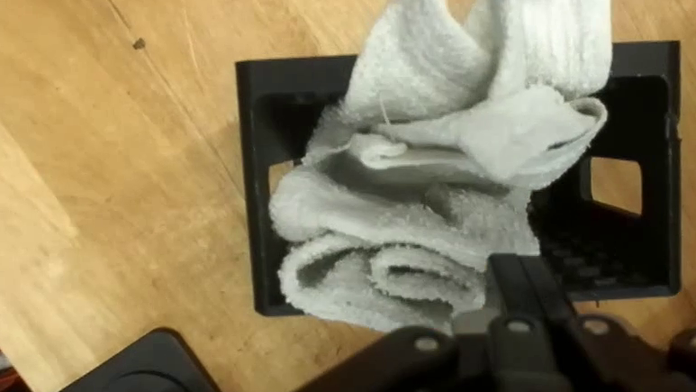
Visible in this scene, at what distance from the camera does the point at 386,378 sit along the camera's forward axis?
10.9cm

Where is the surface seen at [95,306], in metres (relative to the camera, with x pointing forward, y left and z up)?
(0.347, 0.128, -0.057)

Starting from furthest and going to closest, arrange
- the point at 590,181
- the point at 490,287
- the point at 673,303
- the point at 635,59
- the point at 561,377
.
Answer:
1. the point at 673,303
2. the point at 590,181
3. the point at 635,59
4. the point at 490,287
5. the point at 561,377

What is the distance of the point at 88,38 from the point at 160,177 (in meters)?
0.075

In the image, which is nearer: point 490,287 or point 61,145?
point 490,287

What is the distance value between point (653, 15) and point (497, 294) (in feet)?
0.779

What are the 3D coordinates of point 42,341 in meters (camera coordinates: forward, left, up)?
(0.350, 0.155, -0.074)

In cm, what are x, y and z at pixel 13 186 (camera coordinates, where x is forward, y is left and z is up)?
(34.4, 16.5, 0.4)

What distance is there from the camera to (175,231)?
34.1cm

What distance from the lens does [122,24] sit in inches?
13.12

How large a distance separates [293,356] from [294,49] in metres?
0.156

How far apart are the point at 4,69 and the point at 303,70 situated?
0.199m

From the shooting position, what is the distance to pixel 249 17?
12.97 inches

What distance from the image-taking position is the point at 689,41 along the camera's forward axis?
0.318m

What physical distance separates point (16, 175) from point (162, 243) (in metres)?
0.078

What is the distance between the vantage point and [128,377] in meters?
0.339

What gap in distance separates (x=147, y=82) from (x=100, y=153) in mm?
43

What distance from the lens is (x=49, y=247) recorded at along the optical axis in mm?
346

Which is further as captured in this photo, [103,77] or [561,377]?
[103,77]

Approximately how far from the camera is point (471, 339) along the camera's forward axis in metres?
0.130

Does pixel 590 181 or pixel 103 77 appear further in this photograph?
pixel 103 77

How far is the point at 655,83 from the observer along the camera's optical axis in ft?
0.645

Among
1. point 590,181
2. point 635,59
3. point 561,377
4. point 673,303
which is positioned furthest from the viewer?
point 673,303
